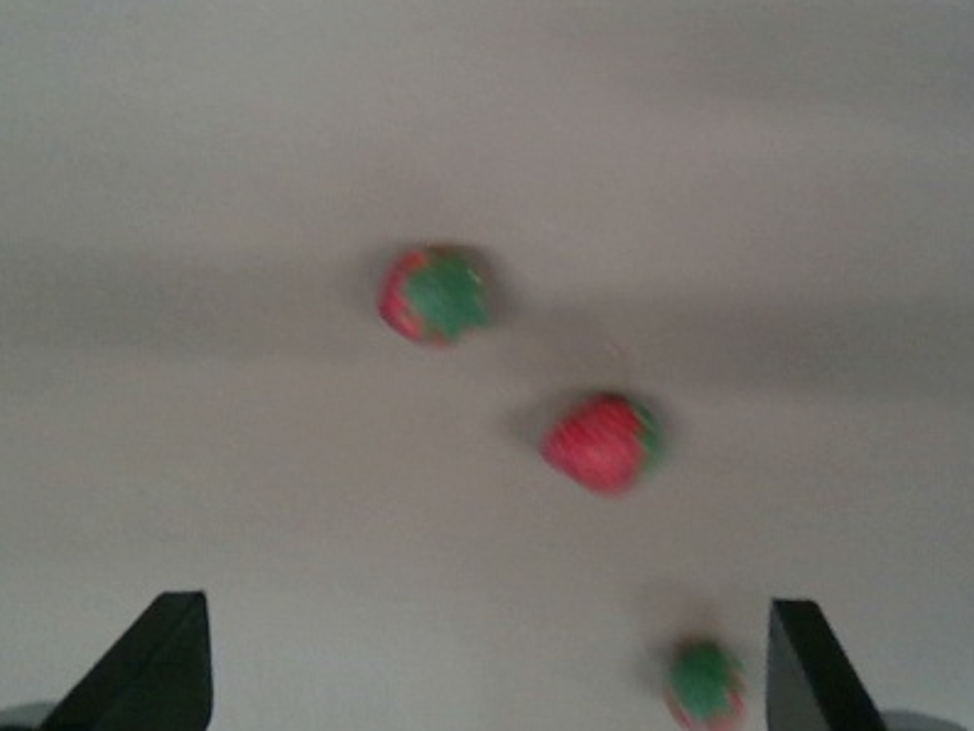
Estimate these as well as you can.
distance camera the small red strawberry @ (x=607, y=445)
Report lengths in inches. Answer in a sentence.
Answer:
The distance from the camera to the small red strawberry @ (x=607, y=445) is 12.0 in.
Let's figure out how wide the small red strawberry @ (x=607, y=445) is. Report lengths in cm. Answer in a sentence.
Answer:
The small red strawberry @ (x=607, y=445) is approximately 3.3 cm in width.
